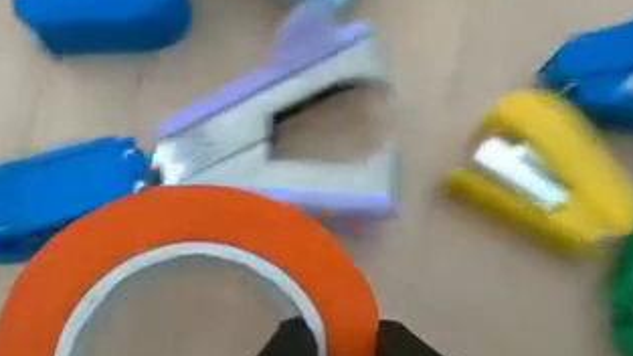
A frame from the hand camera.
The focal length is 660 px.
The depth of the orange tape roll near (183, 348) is 6 inches.
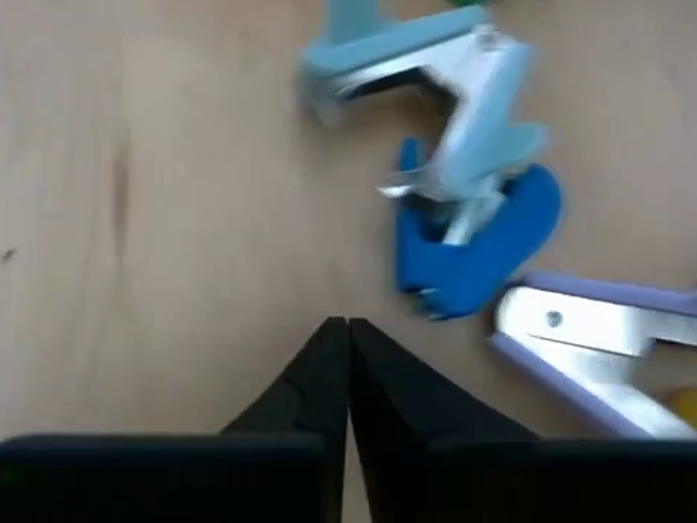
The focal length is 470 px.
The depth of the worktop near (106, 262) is 4 inches.
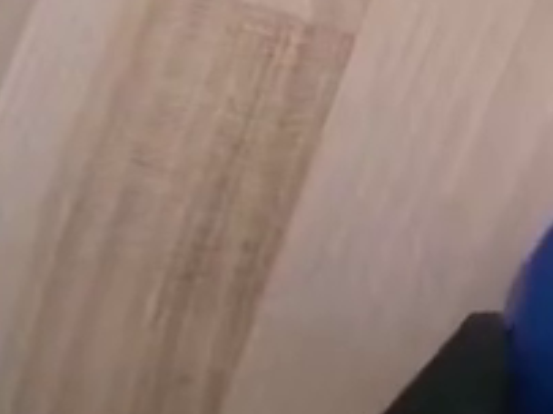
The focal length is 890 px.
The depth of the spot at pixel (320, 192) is 5 inches.
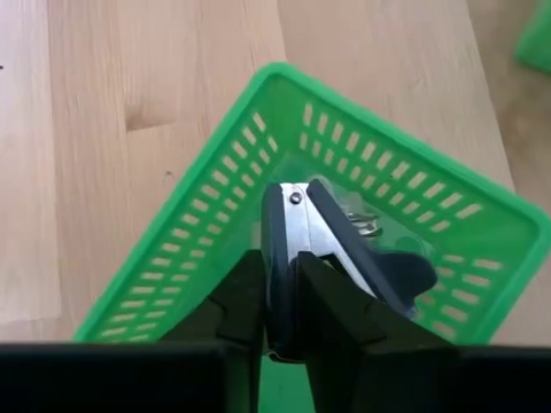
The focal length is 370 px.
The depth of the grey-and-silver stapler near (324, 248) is 4 inches.
